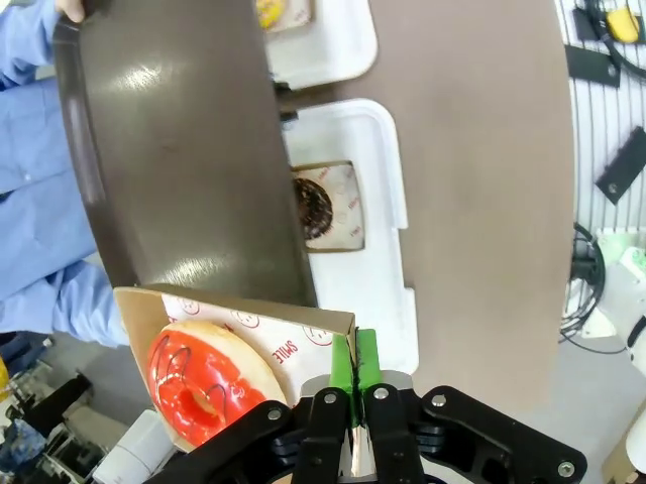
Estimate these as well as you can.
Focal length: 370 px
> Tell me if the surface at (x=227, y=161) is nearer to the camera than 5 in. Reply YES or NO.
NO
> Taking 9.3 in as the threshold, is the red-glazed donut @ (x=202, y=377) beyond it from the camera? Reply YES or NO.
NO
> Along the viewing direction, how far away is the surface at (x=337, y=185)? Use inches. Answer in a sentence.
The z-distance from the camera to the surface at (x=337, y=185) is 20 in.
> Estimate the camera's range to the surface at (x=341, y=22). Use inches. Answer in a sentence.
The distance between the lens and the surface at (x=341, y=22) is 17 in.
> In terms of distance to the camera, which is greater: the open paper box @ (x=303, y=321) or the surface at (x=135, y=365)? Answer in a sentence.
Between the open paper box @ (x=303, y=321) and the surface at (x=135, y=365), the greater distance from the camera belongs to the surface at (x=135, y=365).
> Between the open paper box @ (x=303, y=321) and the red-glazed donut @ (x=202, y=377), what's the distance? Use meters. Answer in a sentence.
The actual distance between the open paper box @ (x=303, y=321) and the red-glazed donut @ (x=202, y=377) is close to 0.06 m.
